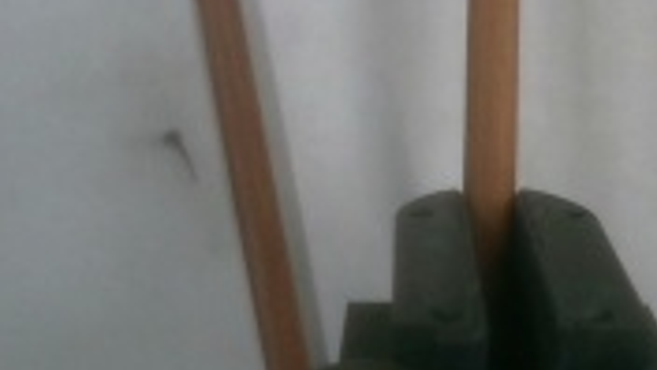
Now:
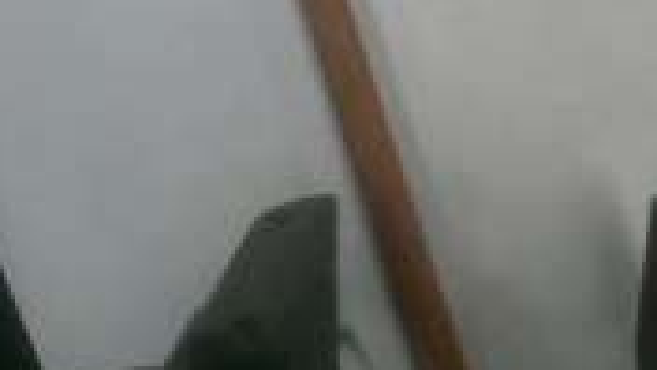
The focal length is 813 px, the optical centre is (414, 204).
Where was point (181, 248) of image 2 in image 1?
[34, 42]
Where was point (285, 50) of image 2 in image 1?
out of view
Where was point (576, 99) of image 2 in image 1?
out of view
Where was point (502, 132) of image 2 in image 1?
out of view
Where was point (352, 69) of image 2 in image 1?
out of view
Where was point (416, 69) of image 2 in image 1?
out of view
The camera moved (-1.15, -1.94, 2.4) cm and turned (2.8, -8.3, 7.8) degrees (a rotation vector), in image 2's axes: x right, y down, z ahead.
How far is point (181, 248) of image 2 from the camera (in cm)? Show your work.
Same point in image 1: (34, 42)
Lens distortion: small
Corrected for the turn = (34, 42) rotated by (-2.8, 8.3, -7.8) degrees = (157, 133)
Parallax in y = 133 - 248 = -115 px
Pixels from centre = 133 - 204 = -71 px
Depth = (focal length * move down - pixels from centre * move ahead) / parallax = (813 * (-1.94) - (-71) * 2.4) / (-115) = (-1577.22 - (-170.4)) / (-115) = -1406.82 / (-115) = 12.2 cm
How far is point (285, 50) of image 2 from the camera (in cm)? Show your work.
Same point in image 1: out of view, so can't triangulate
Depth by eye: about 11.9 cm
